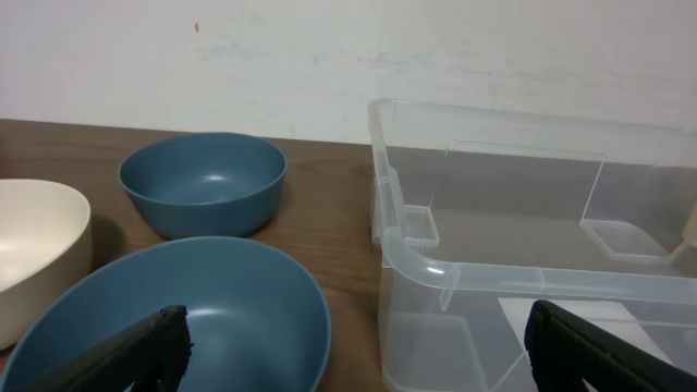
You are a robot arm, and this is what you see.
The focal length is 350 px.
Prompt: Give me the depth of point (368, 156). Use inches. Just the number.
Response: 22.8

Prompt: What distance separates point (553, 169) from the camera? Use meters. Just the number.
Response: 0.412

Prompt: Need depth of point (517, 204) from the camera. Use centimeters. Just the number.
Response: 43.8

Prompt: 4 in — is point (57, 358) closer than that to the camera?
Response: no

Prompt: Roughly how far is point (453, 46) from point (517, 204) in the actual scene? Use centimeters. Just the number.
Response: 25.5

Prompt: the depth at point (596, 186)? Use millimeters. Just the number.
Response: 422

